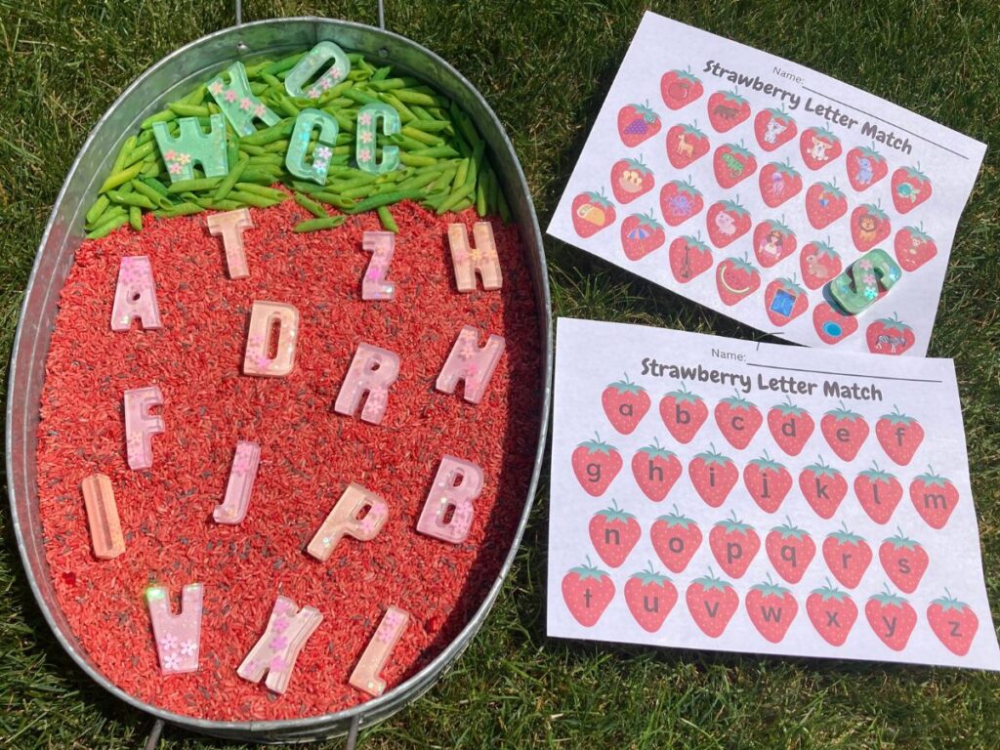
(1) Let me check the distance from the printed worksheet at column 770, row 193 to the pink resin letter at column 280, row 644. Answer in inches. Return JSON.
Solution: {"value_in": 18.2}
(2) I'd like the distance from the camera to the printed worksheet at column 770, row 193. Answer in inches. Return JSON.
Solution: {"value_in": 30.7}
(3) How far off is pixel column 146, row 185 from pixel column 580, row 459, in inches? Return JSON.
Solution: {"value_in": 13.7}
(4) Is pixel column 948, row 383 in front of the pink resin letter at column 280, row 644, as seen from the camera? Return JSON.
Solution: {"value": false}
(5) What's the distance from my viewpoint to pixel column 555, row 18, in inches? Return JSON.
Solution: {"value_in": 31.7}
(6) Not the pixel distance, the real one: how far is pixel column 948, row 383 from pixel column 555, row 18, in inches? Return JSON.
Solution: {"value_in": 15.5}
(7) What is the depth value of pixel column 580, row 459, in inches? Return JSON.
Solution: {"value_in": 28.3}
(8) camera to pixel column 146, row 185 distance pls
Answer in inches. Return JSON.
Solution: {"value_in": 28.7}
